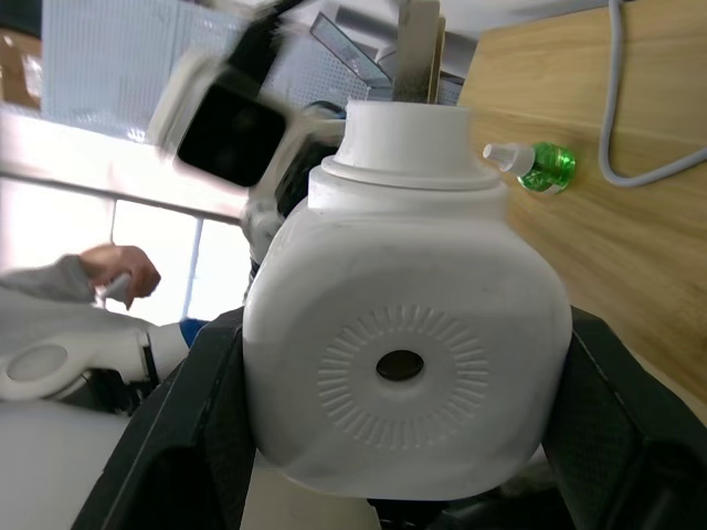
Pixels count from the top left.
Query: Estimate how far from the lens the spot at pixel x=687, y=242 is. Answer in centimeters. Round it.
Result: 27 centimeters or so.
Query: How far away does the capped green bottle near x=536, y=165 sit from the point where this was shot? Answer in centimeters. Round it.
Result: Close to 37 centimeters.
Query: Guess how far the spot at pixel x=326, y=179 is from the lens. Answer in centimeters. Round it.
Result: It's 7 centimeters away.
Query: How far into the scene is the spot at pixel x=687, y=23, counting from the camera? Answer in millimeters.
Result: 295 millimeters from the camera.
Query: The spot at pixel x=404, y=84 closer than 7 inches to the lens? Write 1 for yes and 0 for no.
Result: 1
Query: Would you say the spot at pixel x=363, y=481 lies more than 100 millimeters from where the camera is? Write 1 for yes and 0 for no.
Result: 0
